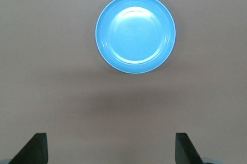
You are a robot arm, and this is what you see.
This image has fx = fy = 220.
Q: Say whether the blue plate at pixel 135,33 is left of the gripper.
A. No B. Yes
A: A. No
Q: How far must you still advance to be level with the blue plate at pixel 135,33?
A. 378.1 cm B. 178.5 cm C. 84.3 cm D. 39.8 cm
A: D. 39.8 cm
